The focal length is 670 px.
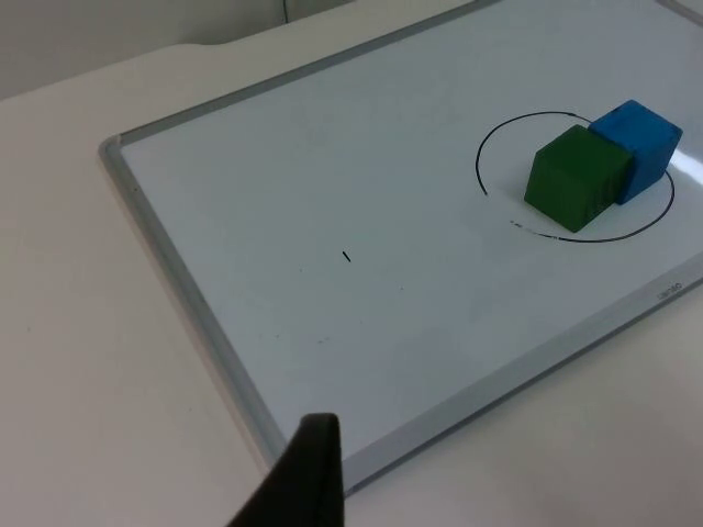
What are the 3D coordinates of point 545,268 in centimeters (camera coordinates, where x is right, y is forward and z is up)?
(13.7, 49.1, 0.5)

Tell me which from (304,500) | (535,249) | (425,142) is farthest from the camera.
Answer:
(425,142)

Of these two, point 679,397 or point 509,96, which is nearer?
point 679,397

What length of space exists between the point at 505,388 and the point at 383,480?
3.88 inches

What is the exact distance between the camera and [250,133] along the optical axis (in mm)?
605

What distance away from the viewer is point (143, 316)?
48.0 cm

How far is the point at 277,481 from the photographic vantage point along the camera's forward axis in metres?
0.09

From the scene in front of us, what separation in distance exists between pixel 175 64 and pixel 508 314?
1.415ft

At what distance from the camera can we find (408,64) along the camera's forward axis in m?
0.66

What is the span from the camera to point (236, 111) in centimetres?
62.6

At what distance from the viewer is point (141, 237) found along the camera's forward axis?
531 mm

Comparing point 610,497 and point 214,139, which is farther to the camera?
point 214,139

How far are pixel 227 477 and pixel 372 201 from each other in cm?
24.5

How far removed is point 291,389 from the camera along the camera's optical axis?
0.44m

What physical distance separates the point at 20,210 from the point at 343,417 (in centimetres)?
33.0

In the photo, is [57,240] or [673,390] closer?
[673,390]

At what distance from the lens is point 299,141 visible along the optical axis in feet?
1.95

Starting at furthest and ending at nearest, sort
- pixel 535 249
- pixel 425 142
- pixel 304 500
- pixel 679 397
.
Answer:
1. pixel 425 142
2. pixel 535 249
3. pixel 679 397
4. pixel 304 500

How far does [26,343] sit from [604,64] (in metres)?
0.56

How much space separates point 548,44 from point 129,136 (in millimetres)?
412

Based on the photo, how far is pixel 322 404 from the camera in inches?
16.86

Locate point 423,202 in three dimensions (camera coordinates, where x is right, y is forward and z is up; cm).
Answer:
(5.4, 53.9, 5.9)

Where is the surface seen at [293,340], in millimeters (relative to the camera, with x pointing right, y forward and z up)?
(-43, 461, -45)
